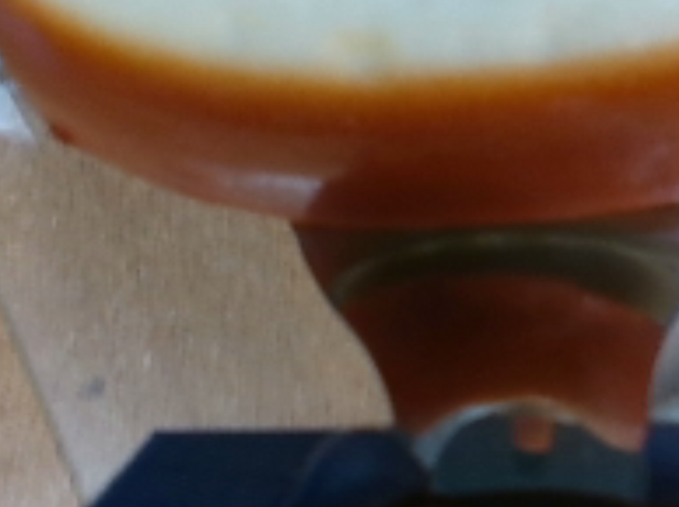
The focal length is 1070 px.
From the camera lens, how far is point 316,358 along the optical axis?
11.58 inches

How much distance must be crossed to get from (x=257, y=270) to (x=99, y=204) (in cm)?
4.8

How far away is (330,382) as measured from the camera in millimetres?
292

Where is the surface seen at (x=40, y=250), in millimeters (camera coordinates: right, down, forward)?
(-83, -1, 305)

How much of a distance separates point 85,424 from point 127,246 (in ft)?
0.17

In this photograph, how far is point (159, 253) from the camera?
0.30 m

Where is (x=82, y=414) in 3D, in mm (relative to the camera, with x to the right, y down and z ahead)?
(-69, 44, 295)

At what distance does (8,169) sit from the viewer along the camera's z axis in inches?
12.22

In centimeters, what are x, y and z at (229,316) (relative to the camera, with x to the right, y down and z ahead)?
(-3.0, 1.7, 29.8)

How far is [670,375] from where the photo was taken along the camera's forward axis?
0.940ft

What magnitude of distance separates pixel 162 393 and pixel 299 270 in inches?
1.96

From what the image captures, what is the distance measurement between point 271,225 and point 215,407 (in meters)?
0.05

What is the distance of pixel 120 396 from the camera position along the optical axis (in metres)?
0.29

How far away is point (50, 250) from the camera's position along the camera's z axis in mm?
305

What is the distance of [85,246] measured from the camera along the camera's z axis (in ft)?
1.00

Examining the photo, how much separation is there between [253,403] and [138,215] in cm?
6.3

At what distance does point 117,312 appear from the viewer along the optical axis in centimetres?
30.0

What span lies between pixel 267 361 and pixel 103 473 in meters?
0.05
